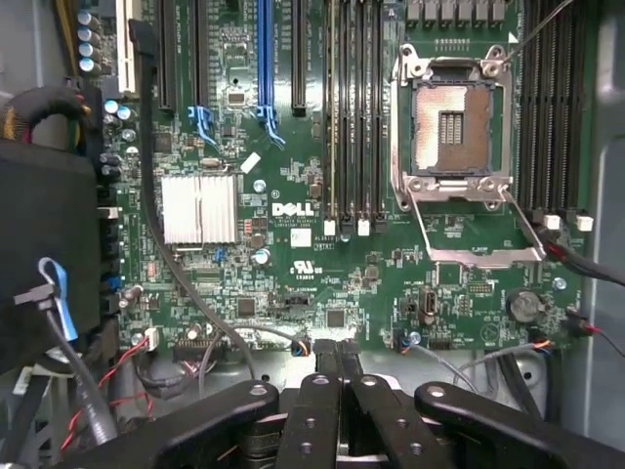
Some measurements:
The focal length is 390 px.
Prompt: Can you see whether the green motherboard at (294, 269) or point (551, 441) is farther from the camera?
Response: the green motherboard at (294, 269)

Prompt: Checking: how far is point (264, 162) from my camera right now? Answer in centimeters.
Response: 24 centimeters

Prompt: Not the pixel distance, the real one: how far is the green motherboard at (294, 269) from point (452, 210)? Answer in centimeters.
Response: 11 centimeters

